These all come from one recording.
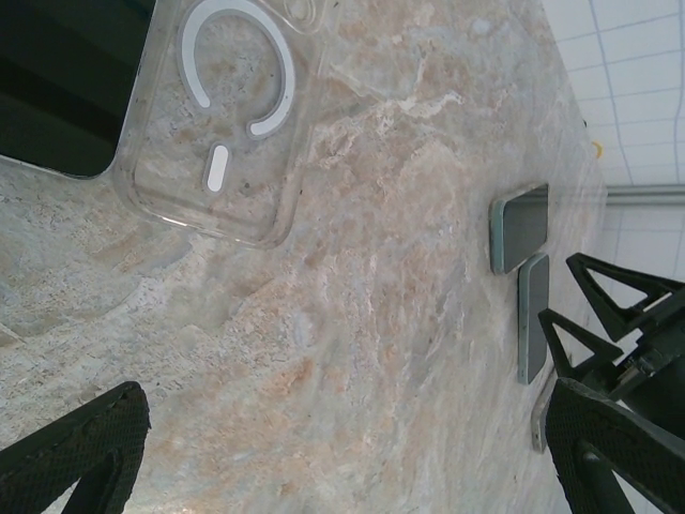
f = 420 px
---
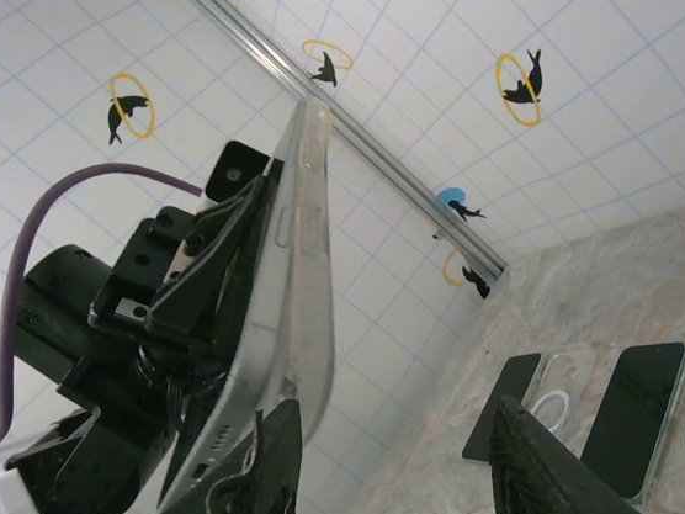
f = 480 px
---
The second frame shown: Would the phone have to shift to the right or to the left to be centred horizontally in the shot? left
